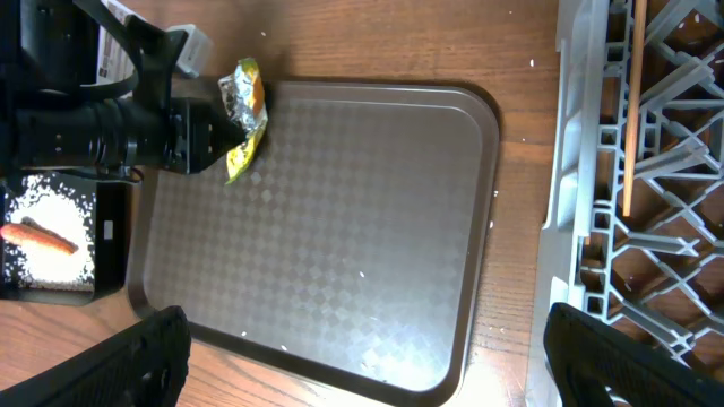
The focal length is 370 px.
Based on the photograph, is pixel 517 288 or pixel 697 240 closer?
pixel 697 240

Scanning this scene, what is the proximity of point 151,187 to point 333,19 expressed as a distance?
0.996 feet

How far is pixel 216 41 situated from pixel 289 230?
252 millimetres

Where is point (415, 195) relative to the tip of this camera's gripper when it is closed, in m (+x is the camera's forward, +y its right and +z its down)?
(0.259, 0.055, -0.041)

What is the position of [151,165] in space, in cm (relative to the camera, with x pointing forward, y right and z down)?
(32.1, -18.3, -3.2)

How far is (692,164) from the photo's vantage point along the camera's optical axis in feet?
0.86

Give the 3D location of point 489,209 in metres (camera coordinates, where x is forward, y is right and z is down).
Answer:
(0.331, 0.118, 0.007)

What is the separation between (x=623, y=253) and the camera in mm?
291

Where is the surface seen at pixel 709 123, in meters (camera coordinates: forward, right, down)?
(0.263, 0.253, -0.056)

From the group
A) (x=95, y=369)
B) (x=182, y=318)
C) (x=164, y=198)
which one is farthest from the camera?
(x=164, y=198)

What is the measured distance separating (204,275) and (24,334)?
0.35m

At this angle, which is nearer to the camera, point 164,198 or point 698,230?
point 698,230

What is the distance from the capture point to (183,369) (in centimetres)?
9.4

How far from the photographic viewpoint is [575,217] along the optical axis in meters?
0.22

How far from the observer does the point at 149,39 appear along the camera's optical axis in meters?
0.31

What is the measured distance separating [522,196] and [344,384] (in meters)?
0.25

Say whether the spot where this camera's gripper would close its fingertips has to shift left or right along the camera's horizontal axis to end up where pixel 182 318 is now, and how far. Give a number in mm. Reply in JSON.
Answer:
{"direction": "left", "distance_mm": 45}

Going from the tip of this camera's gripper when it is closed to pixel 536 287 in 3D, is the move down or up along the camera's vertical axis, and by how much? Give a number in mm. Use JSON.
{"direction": "down", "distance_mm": 39}

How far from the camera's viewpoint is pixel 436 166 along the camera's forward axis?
349 millimetres

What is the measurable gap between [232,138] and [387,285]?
220mm

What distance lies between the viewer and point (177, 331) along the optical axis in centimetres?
9.0

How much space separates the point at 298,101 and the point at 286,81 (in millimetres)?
25

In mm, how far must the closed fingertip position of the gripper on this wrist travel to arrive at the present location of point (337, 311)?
290

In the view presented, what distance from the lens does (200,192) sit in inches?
17.34

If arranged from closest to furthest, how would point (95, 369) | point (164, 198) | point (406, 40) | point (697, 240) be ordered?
1. point (95, 369)
2. point (697, 240)
3. point (406, 40)
4. point (164, 198)

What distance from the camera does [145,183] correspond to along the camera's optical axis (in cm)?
46.3
